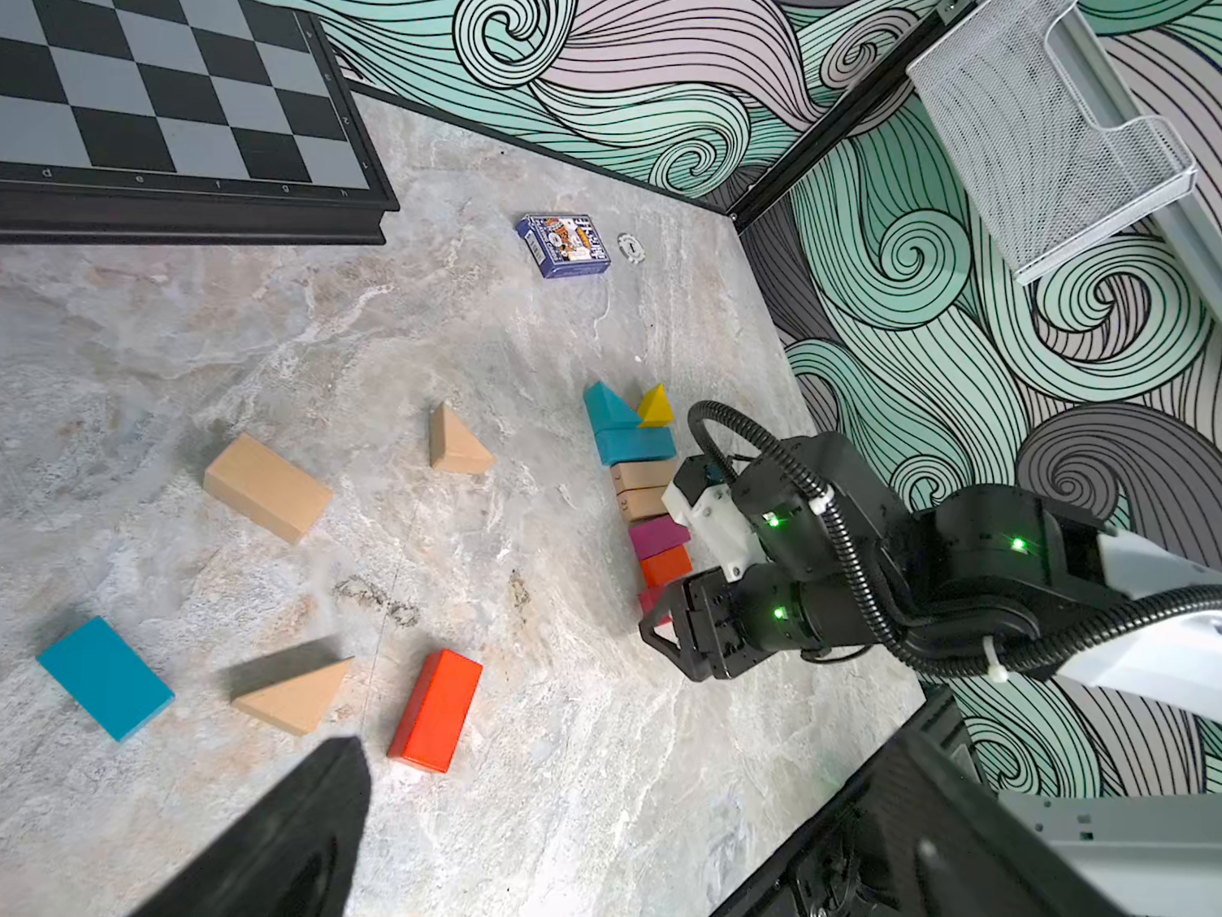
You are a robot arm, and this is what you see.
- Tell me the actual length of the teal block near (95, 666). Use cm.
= 5
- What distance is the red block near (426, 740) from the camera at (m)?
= 0.31
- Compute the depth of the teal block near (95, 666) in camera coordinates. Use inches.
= 10
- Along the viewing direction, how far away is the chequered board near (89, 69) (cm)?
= 33
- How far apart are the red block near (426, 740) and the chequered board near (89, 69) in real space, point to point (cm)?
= 42
